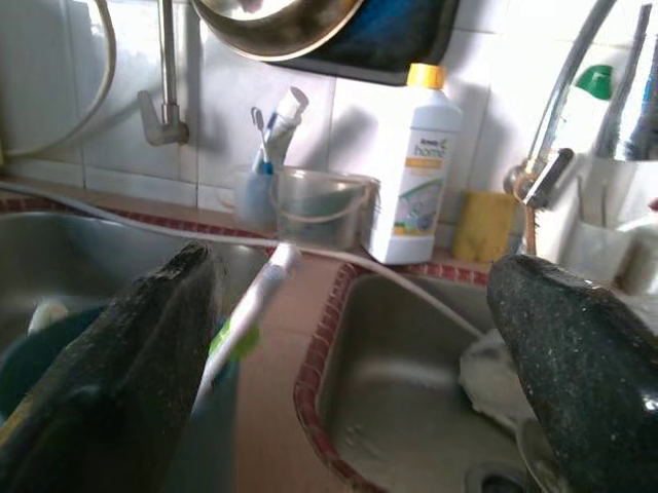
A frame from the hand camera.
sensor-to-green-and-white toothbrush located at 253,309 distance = 0.12 m
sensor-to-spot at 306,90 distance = 0.55 m
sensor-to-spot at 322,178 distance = 0.46 m
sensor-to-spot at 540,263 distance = 0.09 m
